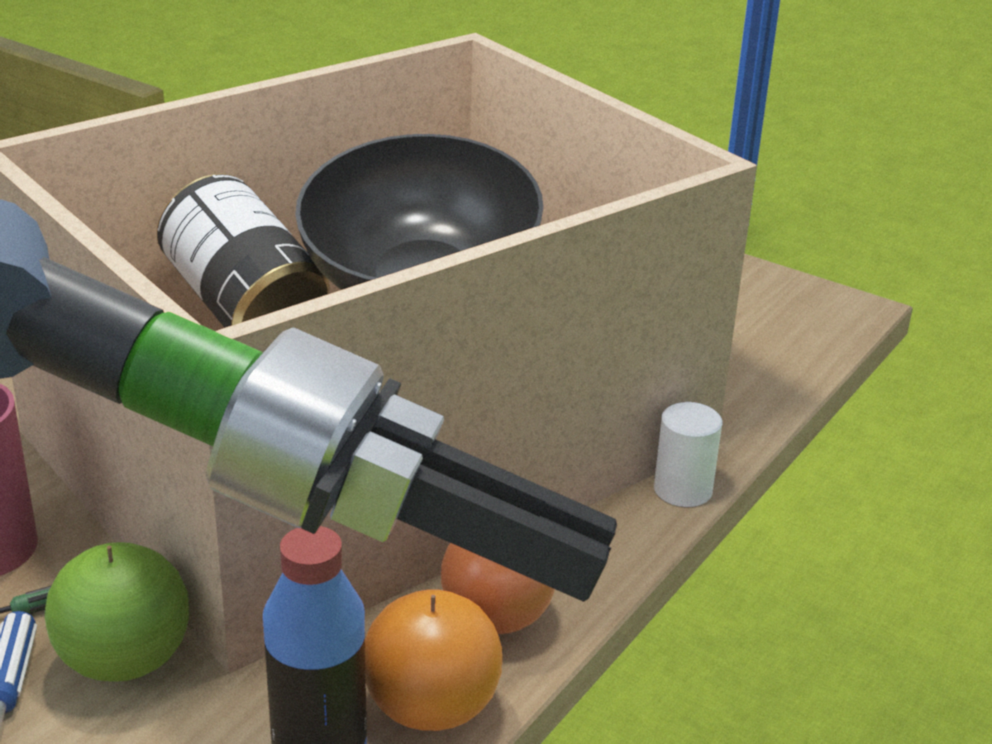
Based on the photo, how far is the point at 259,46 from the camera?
387.3cm

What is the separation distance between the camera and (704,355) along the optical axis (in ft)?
3.275

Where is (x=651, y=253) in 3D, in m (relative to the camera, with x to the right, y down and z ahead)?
(0.097, -0.074, 0.913)

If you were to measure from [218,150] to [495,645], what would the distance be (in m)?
0.429

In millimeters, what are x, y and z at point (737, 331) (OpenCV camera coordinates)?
(198, -33, 1197)

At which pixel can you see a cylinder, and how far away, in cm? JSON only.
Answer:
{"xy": [687, 454], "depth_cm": 96.9}

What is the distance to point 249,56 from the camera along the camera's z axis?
380.8cm

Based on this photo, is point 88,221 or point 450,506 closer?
point 450,506

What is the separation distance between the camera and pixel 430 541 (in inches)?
35.57

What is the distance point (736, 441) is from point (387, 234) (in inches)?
11.58

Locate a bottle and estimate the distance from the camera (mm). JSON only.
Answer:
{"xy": [315, 646], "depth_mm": 719}

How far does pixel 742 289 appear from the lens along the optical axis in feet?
4.128

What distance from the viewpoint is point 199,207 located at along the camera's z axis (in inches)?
37.98

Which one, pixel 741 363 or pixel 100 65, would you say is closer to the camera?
pixel 741 363

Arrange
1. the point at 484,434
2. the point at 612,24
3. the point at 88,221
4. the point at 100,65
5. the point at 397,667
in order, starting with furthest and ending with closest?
the point at 612,24 → the point at 100,65 → the point at 88,221 → the point at 484,434 → the point at 397,667

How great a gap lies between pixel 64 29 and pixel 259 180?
3143 millimetres

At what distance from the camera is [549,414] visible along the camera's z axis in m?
0.921

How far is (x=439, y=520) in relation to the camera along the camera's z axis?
564 mm

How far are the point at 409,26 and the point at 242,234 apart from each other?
10.590 feet
